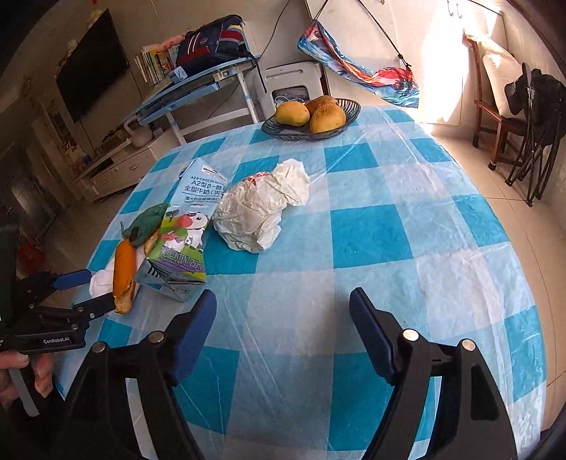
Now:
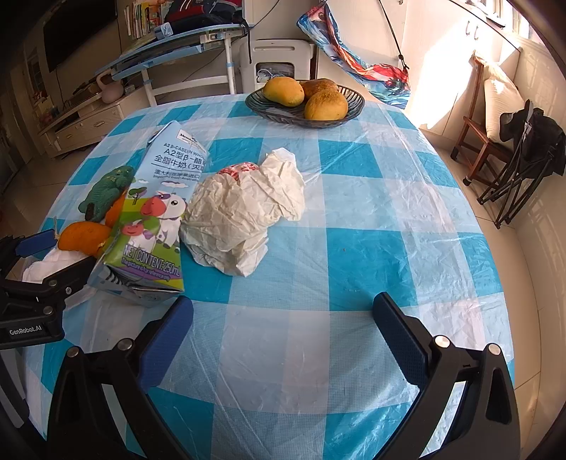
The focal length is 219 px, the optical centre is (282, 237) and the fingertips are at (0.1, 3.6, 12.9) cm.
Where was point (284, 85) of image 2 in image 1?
[290, 108]
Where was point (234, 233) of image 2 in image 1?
[253, 217]
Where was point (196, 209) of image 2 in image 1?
[226, 207]
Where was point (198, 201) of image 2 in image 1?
[227, 201]
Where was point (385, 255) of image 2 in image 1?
[380, 223]
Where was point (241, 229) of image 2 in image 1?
[258, 214]
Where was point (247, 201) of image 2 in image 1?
[261, 194]
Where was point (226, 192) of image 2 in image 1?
[246, 191]
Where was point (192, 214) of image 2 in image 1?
[223, 211]
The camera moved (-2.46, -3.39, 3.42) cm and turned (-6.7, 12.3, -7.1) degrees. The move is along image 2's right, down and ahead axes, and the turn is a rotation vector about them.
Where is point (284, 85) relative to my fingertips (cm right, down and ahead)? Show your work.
Match in image 1: (290, 108)
Lens distortion: too large to triangulate
Depth by eye ≈ 23.2 cm
Right of the camera ≈ 0.2 cm
Down from the camera ≈ -19.6 cm
From the fingertips = (right, down, depth) − fingertips = (0.2, -19.6, 23.2) − (0.1, 3.6, 12.9) = (0.1, -23.2, 10.3) cm
Between the fingers? no
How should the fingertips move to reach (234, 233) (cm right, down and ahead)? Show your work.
Match in image 1: (253, 217)
Lens distortion: small
With the camera's turn undone = (253, 217) rotated by (6.7, -12.3, 7.1) degrees = (207, 182)
Disparity in y = 182 − 233 = -51 px
Pixels from centre = 182 − 237 = -55 px
Depth = (focal length × move down − pixels from centre × move ahead) / disparity = (219 × (-3.39) − (-55) × 3.42) / (-51) = (-742.41 − (-188.1)) / (-51) = -554.31 / (-51) = 10.9 cm
Right of the camera = (x − centre x) × depth / focal length = (234 − 282) × 10.9 / 219 = -2.4 cm
Down from the camera = (y − centre y) × depth / focal length = (233 − 237) × 10.9 / 219 = -0.2 cm
From the fingertips = (right, down, depth) − fingertips = (-2.4, -0.2, 10.9) − (0.1, 3.6, 12.9) = (-2.5, -3.8, -2.0) cm
Between the fingers? no
